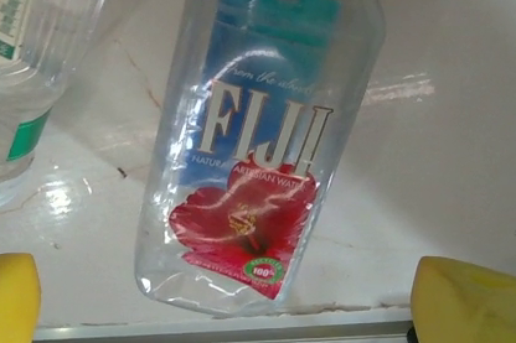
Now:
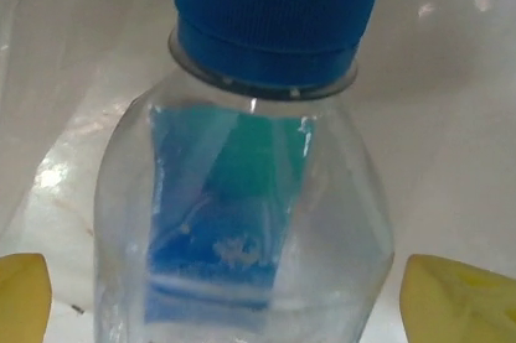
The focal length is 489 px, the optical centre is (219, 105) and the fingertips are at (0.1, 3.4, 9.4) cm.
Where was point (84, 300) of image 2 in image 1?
[131, 161]
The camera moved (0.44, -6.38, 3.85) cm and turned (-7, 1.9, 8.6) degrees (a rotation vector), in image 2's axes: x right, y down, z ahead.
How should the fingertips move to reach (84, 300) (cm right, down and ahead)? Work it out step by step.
Match in image 1: (131, 161)
Lens distortion: small
Without the rotation = (131, 161) rotated by (7, -1.9, -8.6) degrees = (120, 115)
Parallax in y = 115 - 300 = -185 px
Pixels from centre = 115 - 105 = 10 px
Depth = (focal length * move down - pixels from centre * move ahead) / parallax = (489 * (-6.38) - 10 * 3.85) / (-185) = (-3119.82 - 38.5) / (-185) = -3158.32 / (-185) = 17.1 cm
Right of the camera = (x - centre x) * depth / focal length = (84 - 219) * 17.1 / 489 = -4.7 cm
Down from the camera = (y - centre y) * depth / focal length = (300 - 105) * 17.1 / 489 = 6.8 cm
From the fingertips = (right, down, depth) - fingertips = (-4.7, 6.8, 17.1) - (0.1, 3.4, 9.4) = (-4.8, 3.4, 7.7) cm
If I closed now, would that point be between the fingertips? no
